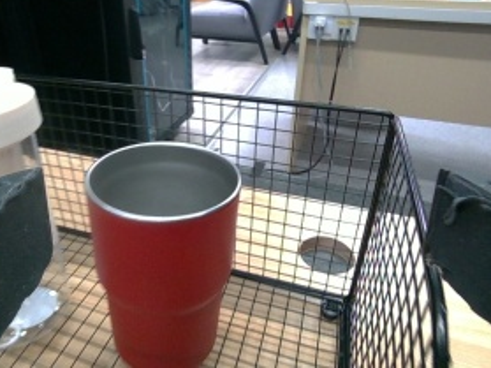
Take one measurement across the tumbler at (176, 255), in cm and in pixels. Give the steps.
Actual span ~ 7.4 cm
Edge pixels: (95, 255), (233, 255)
Span in the image = 233 - 95 = 138 px
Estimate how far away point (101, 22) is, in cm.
125.2
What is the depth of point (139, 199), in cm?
25.5
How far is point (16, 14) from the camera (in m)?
1.30
